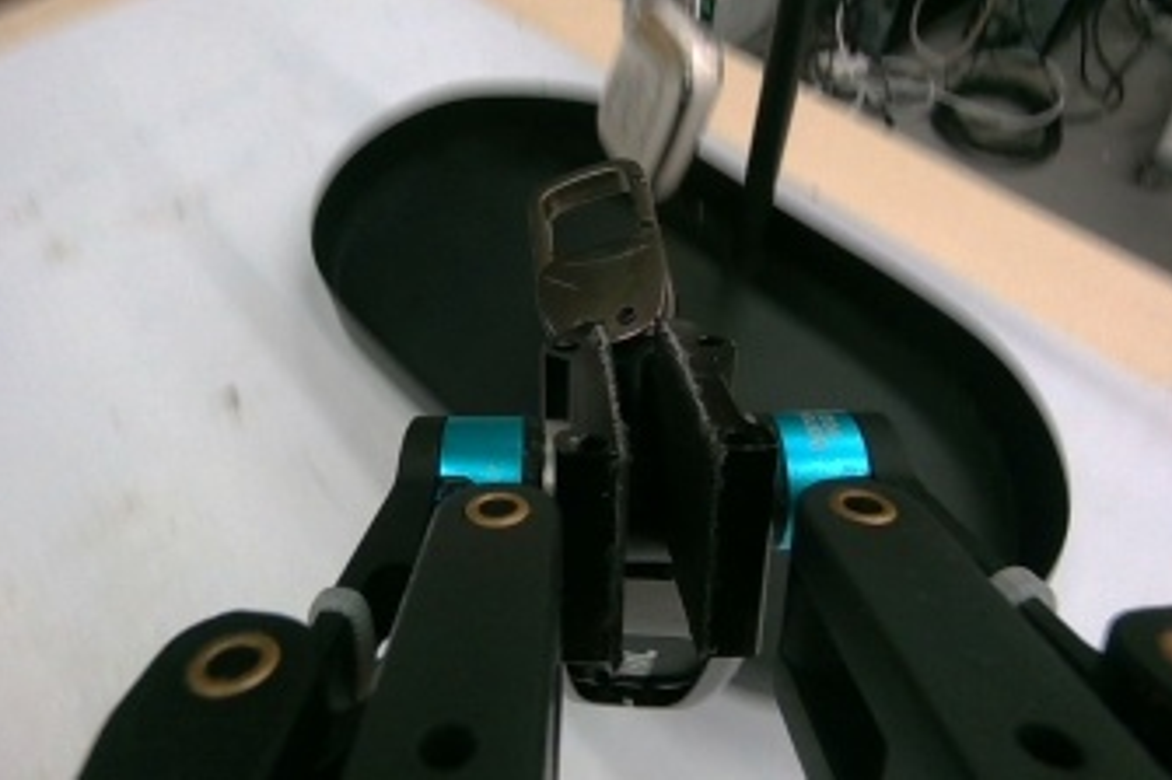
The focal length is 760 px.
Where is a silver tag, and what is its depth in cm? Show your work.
Position in the image: (659, 71)
Edge pixels: (617, 58), (719, 83)
Apparent span = √((719 - 617)² + (83 - 58)²) = 105 px
Real span ≈ 3.3 cm
Distance = focal length · real span / apparent span = 760 · 3.3 / 105 = 23.9 cm
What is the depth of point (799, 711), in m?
0.075
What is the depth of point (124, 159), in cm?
37.1
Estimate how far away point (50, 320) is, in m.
0.313
